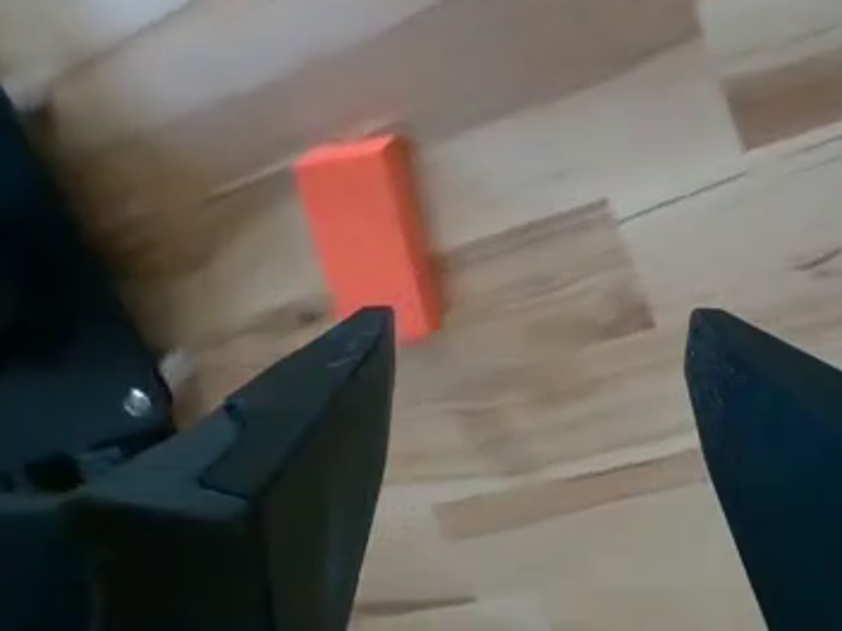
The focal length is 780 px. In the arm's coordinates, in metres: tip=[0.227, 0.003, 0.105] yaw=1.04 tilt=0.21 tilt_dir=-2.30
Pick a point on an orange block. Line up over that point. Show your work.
Orange block: pixel (352, 173)
Spot straight below the gripper: (606, 156)
Gap right in the picture ≈ -0.073 m
Gap up in the picture ≈ -0.006 m
Picture right, in the arm's axes = (cos(yaw), sin(yaw)) = (cos(1.04), sin(1.04)) = (0.506, 0.862)
Picture up, in the arm's axes = (-sin(yaw), cos(yaw)) = (-0.862, 0.506)
Move = gap right × picture right + gap up × picture up = -0.073 × (0.506, 0.862) + (-0.006) × (-0.862, 0.506) = (-0.032, -0.066) m
Goal = tip + move = (0.227, 0.003) + (-0.032, -0.066) = (0.195, -0.063) m
Length of the move = √((-0.032)² + (-0.066)²) = 0.073 m
Already lined up (within 0.02 m)? 0.073 ≥ 0.02, so no
